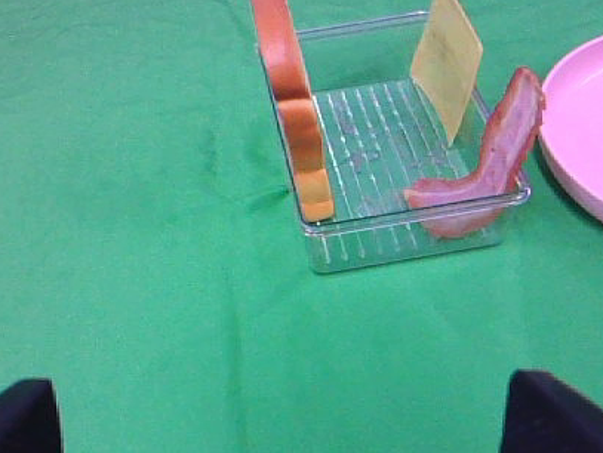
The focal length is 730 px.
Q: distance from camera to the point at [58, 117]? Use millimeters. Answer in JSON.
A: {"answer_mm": 558}
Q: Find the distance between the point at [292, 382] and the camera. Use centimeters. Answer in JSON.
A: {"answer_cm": 40.1}
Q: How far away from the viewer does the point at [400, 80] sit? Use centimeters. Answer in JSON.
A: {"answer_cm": 56.6}
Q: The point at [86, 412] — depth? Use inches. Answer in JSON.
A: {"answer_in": 15.5}
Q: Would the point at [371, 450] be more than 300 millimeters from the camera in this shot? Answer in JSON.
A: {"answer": true}
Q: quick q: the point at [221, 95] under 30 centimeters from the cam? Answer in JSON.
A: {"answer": false}
